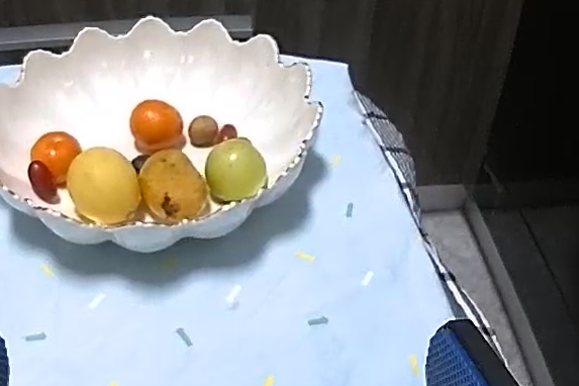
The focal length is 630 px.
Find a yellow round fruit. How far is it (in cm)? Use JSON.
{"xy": [104, 183], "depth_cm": 45.5}
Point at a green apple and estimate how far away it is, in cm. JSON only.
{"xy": [236, 169], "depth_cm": 47.7}
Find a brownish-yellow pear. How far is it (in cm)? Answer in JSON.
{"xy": [174, 187], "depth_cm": 46.5}
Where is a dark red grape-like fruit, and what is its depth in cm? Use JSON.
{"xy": [38, 179], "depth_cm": 48.5}
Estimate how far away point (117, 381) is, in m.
0.380
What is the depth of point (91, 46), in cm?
60.2
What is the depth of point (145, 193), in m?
0.473
